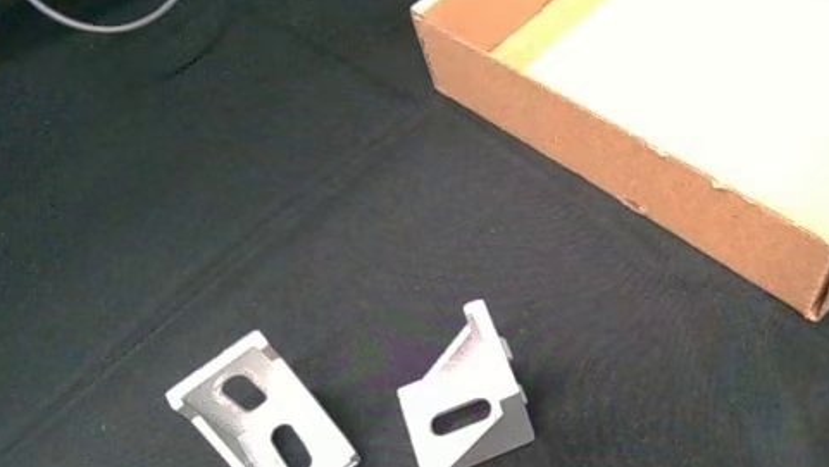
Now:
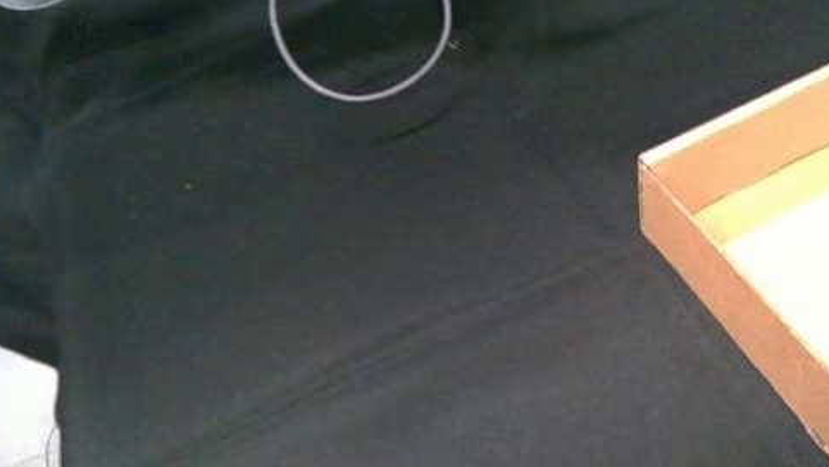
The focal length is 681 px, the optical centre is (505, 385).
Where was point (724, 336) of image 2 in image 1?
[533, 152]
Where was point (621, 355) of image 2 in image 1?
[449, 193]
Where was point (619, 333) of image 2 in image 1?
[442, 176]
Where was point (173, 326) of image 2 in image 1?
out of view
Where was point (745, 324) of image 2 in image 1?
[545, 129]
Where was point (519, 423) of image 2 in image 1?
[374, 275]
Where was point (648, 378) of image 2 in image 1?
[478, 204]
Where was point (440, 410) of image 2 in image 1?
[298, 289]
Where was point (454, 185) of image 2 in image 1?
[249, 98]
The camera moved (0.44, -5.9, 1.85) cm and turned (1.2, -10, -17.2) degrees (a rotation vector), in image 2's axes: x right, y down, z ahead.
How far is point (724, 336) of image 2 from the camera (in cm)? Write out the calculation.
In image 1: (533, 152)
Lens distortion: small
Without the rotation = (533, 152) rotated by (-1.2, 10, 17.2) degrees = (720, 198)
Disparity in y = 198 - 336 = -138 px
Pixels from centre = 198 - 385 = -187 px
Depth = (focal length * move down - pixels from centre * move ahead) / disparity = (681 * (-5.9) - (-187) * 1.85) / (-138) = (-4017.9 - (-345.95)) / (-138) = -3671.95 / (-138) = 26.6 cm
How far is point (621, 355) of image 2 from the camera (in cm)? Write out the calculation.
In image 1: (449, 193)
Lens distortion: small
Without the rotation = (449, 193) rotated by (-1.2, 10, 17.2) degrees = (624, 216)
Disparity in y = 216 - 355 = -139 px
Pixels from centre = 216 - 385 = -169 px
Depth = (focal length * move down - pixels from centre * move ahead) / disparity = (681 * (-5.9) - (-169) * 1.85) / (-139) = (-4017.9 - (-312.65)) / (-139) = -3705.25 / (-139) = 26.7 cm
